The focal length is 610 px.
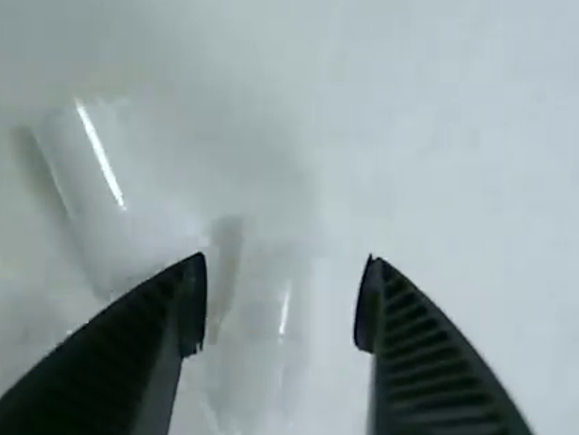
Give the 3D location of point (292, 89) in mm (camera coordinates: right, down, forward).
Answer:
(1, -28, 133)

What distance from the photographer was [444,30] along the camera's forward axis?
0.13 m

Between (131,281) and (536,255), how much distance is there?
0.310 ft

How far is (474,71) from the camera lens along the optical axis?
0.14m

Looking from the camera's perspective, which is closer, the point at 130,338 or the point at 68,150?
the point at 130,338

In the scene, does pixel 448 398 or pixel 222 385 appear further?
pixel 222 385

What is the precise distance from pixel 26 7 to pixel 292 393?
10.5 centimetres

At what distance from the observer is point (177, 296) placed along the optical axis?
0.400 ft

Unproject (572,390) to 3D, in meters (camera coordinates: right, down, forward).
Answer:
(0.070, 0.043, 0.158)

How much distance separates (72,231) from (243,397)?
5.7 cm

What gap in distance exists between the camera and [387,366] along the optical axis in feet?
0.34

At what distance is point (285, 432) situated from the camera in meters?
0.15

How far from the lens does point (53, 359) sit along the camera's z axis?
10.0 centimetres

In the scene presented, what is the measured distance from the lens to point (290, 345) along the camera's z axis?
147 millimetres

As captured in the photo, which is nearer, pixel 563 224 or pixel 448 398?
pixel 448 398

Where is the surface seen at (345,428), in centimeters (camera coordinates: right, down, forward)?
(1.4, 5.2, 15.4)

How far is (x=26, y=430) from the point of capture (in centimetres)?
8.5

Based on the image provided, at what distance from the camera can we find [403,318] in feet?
0.38

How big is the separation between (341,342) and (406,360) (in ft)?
0.15

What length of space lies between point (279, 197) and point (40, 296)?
0.06 m

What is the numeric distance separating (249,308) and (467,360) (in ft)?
0.18
